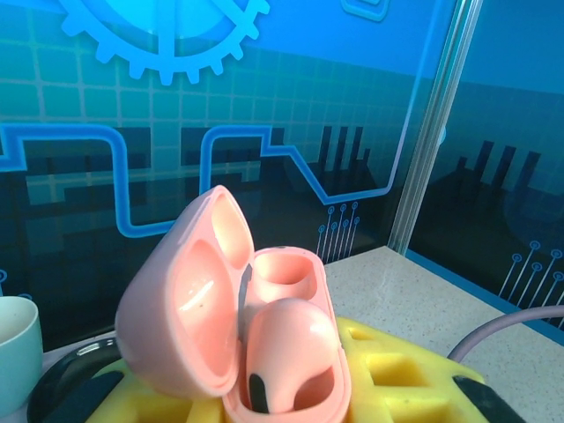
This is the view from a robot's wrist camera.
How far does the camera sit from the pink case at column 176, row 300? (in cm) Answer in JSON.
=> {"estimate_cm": 5}
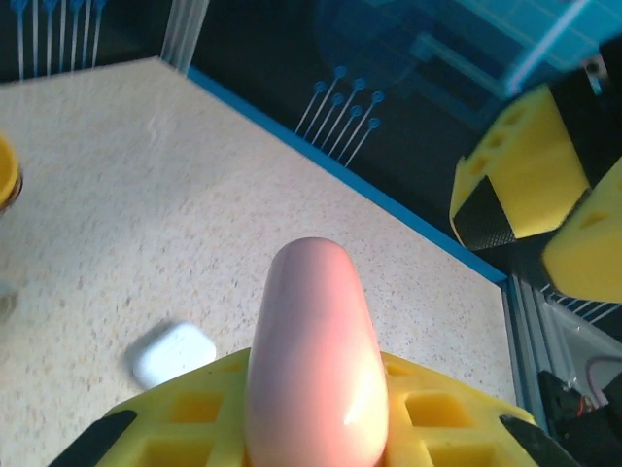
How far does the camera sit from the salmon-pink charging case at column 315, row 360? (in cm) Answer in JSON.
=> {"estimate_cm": 5}
